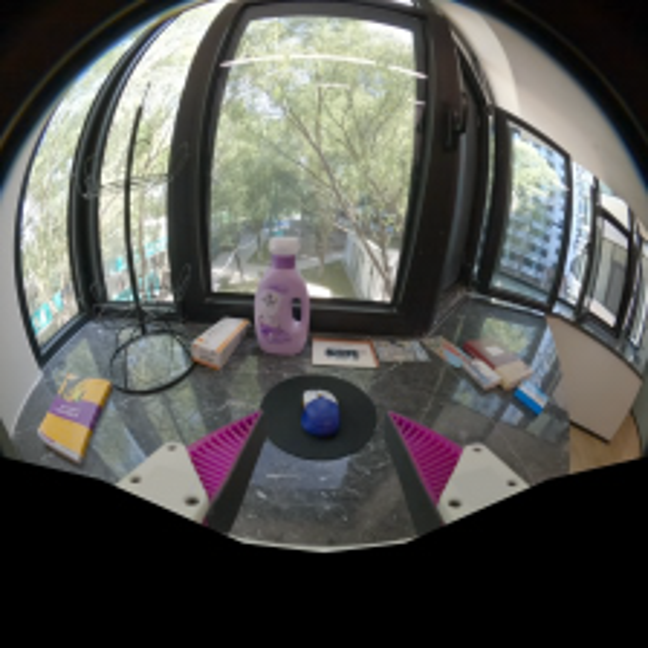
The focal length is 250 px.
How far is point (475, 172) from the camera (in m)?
0.943
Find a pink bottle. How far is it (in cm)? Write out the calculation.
Pixel: (282, 282)
Opposite edges: (256, 296), (308, 296)
Span in the image = 308 - 256 = 52 px
Actual span ~ 11.6 cm
Distance = focal length * actual span / span in the image = 250 * 11.6 / 52 = 55.8 cm
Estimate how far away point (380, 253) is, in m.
0.669
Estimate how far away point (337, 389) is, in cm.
51.4
